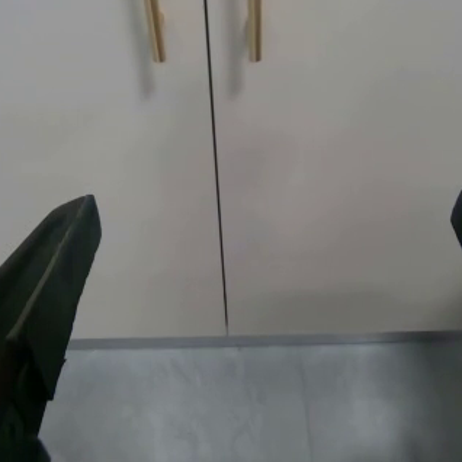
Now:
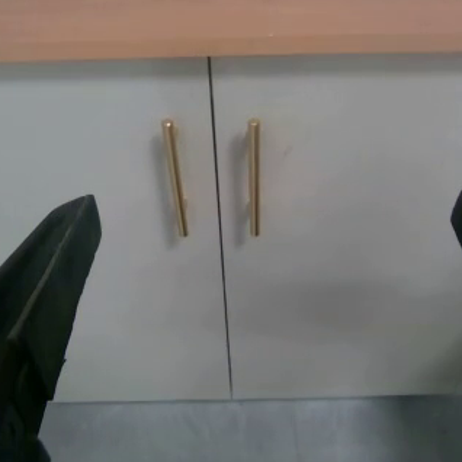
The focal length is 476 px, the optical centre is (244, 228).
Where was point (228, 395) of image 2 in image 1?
[223, 332]
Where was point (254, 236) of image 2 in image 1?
[253, 64]
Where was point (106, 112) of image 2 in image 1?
out of view
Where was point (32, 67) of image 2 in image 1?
out of view
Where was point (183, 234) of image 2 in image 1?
[160, 60]
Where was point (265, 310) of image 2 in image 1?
[267, 193]
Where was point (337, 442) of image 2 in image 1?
[352, 389]
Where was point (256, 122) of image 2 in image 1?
out of view
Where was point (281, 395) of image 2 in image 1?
[286, 329]
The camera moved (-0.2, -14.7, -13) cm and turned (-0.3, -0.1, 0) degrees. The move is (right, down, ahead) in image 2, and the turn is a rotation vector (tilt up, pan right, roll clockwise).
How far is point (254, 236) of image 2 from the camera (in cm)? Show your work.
Same point in image 1: (253, 64)
Lens distortion: small
Without the rotation = (253, 64) rotated by (0.3, 0.1, 0) degrees = (254, 61)
Parallax in y = 61 - 236 = -175 px
Pixels from centre = 61 - 228 = -167 px
Depth = (focal length * move down - pixels from centre * move ahead) / parallax = (476 * (-14.7) - (-167) * (-13)) / (-175) = (-6997.2 - 2171) / (-175) = -9168.2 / (-175) = 52.4 cm
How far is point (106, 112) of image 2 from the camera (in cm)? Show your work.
Same point in image 1: out of view, so can't triangulate
Depth by eye: about 41.7 cm
